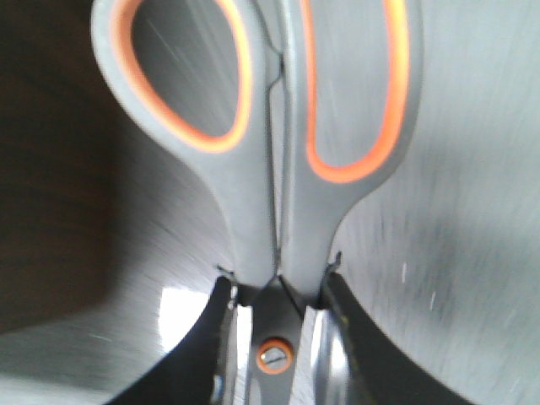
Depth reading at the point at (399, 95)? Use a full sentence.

From the viewpoint of this photo, the point at (399, 95) is 9.2 cm away.

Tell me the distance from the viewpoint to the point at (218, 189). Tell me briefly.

The depth of the point at (218, 189) is 9.0 cm.

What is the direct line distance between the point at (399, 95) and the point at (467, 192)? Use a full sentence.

The point at (399, 95) and the point at (467, 192) are 21.8 cm apart.

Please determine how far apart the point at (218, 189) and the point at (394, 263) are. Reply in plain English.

Straight-line distance, the point at (218, 189) to the point at (394, 263): 21.4 cm.

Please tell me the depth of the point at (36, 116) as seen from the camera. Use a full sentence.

The estimated depth of the point at (36, 116) from the camera is 18.9 cm.

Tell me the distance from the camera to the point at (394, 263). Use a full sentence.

The point at (394, 263) appears at a camera distance of 27.7 cm.

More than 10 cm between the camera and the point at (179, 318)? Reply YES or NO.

YES.

